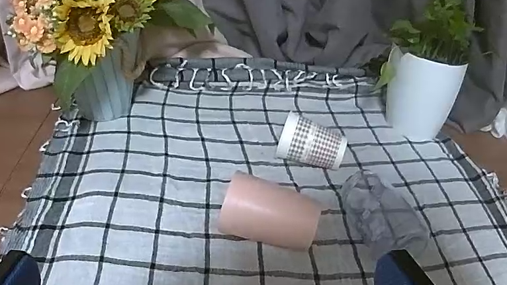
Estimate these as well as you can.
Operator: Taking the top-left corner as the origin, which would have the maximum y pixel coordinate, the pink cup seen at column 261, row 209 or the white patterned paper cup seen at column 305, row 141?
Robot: the pink cup
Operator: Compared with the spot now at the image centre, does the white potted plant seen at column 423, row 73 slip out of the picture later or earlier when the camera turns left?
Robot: earlier
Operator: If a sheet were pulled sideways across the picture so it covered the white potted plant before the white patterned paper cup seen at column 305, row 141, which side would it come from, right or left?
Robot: right
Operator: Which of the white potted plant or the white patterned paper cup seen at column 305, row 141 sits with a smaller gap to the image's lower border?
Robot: the white patterned paper cup
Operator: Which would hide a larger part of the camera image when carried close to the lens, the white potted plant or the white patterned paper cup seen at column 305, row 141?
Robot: the white potted plant
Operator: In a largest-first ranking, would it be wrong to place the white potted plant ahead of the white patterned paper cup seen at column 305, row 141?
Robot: no
